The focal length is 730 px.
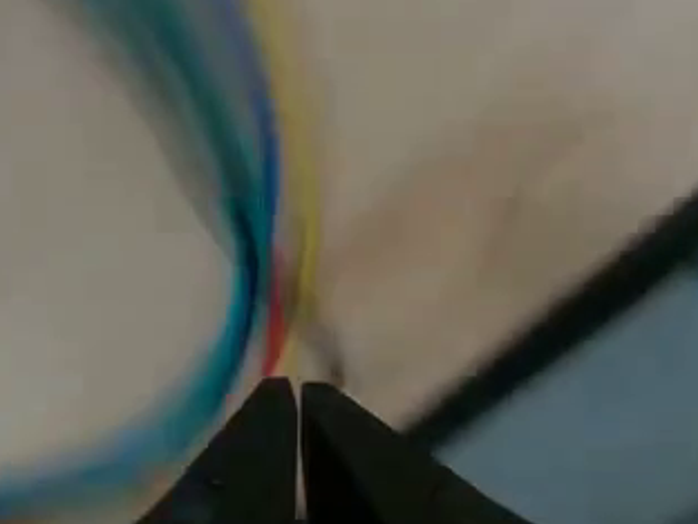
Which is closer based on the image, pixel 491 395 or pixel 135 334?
pixel 135 334

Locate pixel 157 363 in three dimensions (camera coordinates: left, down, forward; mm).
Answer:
(51, 27, 186)

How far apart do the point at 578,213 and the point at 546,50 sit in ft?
0.16

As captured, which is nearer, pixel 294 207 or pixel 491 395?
pixel 294 207

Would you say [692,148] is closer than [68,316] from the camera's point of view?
No

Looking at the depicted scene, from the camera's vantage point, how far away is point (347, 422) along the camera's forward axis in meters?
0.09

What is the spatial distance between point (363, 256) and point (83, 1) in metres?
0.09

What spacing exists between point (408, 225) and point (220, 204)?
0.05 metres

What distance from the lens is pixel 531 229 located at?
19.9 cm

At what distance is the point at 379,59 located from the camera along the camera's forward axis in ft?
0.53

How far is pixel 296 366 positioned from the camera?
200mm

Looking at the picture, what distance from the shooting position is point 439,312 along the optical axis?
0.673 ft

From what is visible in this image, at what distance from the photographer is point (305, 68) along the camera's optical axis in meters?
0.15

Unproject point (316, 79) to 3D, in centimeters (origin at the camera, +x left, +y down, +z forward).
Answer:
(0.8, -3.9, 15.8)

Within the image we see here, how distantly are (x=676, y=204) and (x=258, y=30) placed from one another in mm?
124

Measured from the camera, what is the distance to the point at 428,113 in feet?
0.56

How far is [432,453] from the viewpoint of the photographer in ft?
0.78

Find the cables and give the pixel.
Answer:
[238, 166]
